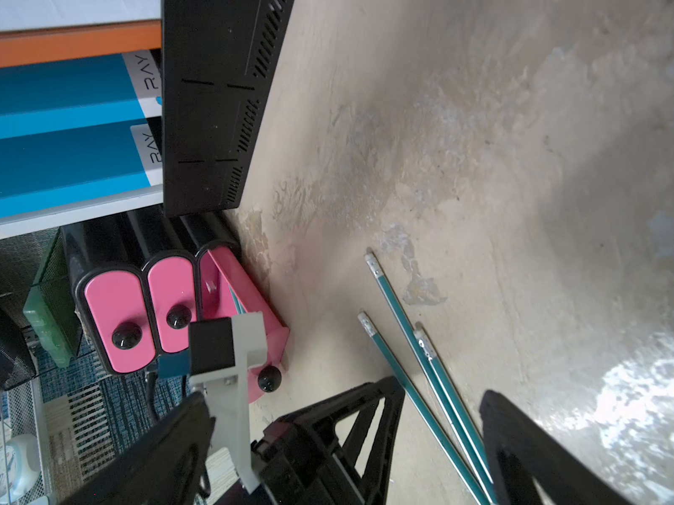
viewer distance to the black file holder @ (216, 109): 0.261 m
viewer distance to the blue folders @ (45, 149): 0.273 m
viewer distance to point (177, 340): 0.438 m
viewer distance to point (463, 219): 0.156 m
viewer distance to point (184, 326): 0.405 m
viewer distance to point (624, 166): 0.104 m
